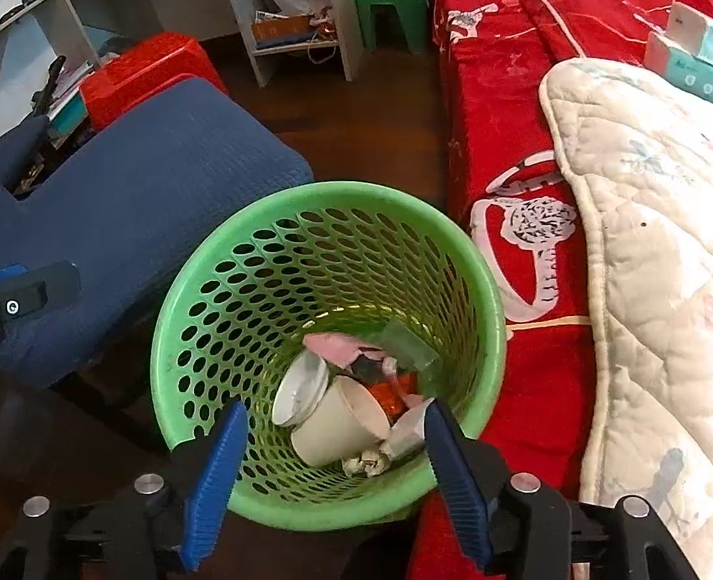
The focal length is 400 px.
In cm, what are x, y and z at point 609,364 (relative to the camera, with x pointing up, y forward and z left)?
(-3.9, 18.3, -13.8)

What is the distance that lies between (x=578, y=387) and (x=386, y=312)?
293mm

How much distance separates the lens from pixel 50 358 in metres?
0.345

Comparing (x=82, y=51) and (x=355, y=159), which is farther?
(x=82, y=51)

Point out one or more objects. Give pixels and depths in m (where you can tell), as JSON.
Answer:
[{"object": "cream quilted blanket", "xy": [712, 281]}, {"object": "dark wooden floor", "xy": [373, 124], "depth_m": 1.159}]

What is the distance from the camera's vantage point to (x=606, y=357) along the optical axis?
187 mm

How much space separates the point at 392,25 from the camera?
1354 millimetres

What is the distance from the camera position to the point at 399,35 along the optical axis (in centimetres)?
138.8

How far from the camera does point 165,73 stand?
66.1 centimetres

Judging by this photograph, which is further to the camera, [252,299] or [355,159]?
[355,159]

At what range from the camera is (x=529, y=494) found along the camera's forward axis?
0.228 feet

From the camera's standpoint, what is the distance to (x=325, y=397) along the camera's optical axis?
391mm

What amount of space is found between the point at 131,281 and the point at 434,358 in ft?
1.098

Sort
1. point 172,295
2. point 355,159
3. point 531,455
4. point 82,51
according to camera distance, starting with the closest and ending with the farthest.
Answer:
point 531,455
point 172,295
point 355,159
point 82,51

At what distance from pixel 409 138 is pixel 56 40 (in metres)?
1.612

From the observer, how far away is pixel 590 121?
28.1cm

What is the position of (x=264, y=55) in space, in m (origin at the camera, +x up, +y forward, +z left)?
(0.879, 1.282, 0.330)
